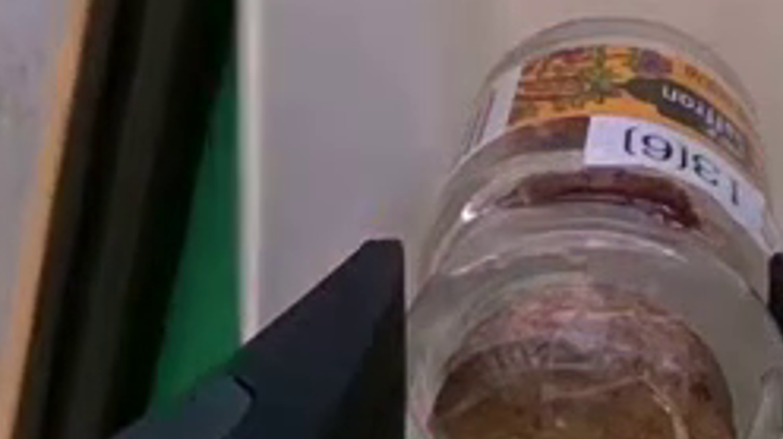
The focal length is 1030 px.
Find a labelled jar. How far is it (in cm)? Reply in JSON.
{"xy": [598, 345], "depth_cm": 9.1}
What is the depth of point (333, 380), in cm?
7.5
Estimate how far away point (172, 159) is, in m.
0.188
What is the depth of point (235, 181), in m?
0.191
